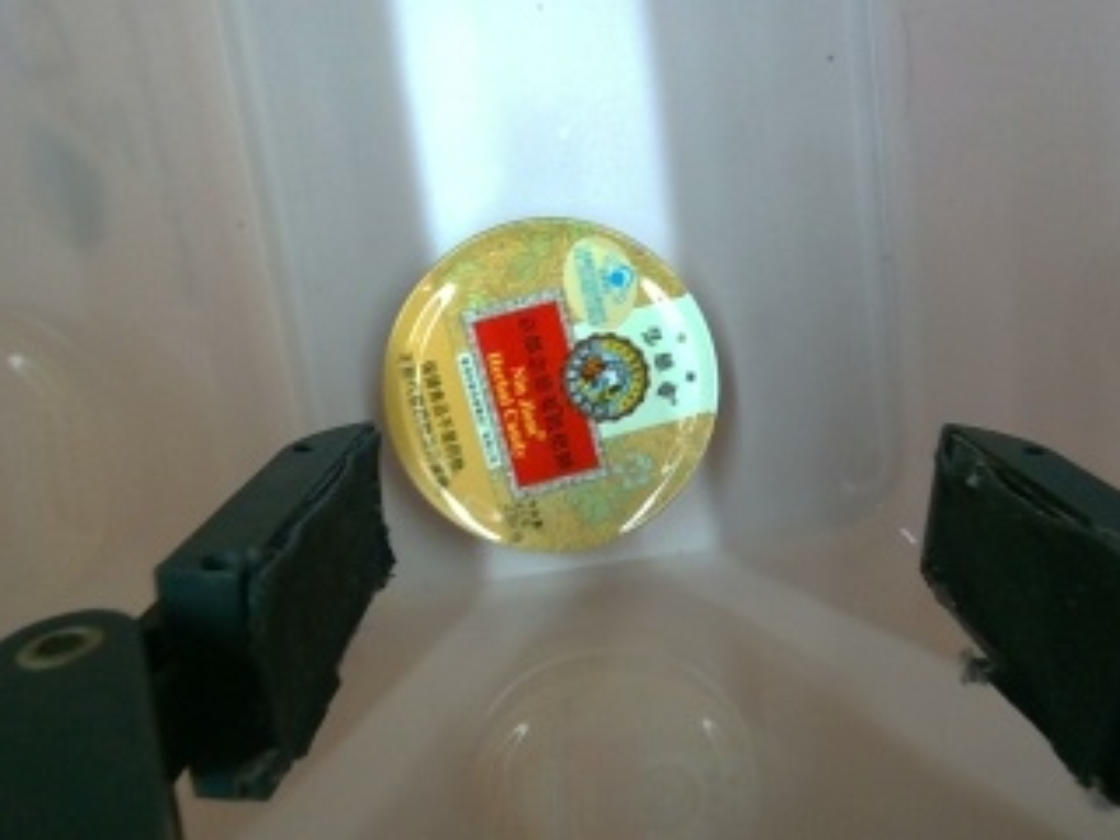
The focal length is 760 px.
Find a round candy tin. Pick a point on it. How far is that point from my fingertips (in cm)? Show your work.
Where the fingertips would meet: pixel (646, 463), depth ≈ 11.2 cm
Round candy tin: pixel (547, 376), depth ≈ 15.8 cm
Forward = object depth − fingertip depth = 15.8 − 11.2 = 4.6 cm
Right of the fingertips ≈ -1.7 cm
Down from the fingertips ≈ -1.5 cm
Straight-line distance = √(forward² + right² + down²) = √(4.6² + (-1.7)² + (-1.5)²) = 5.1 cm
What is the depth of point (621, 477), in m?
0.16
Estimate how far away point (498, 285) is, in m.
0.15
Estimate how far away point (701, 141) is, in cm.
17.4
